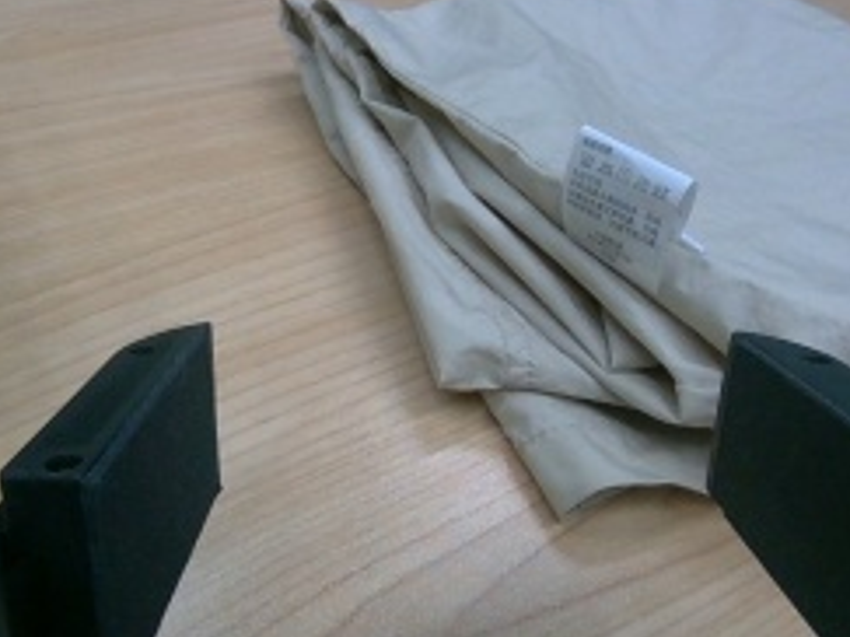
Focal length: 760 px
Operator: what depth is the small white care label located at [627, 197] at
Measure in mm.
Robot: 143 mm
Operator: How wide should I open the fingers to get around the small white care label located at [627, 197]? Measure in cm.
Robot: 2.6 cm
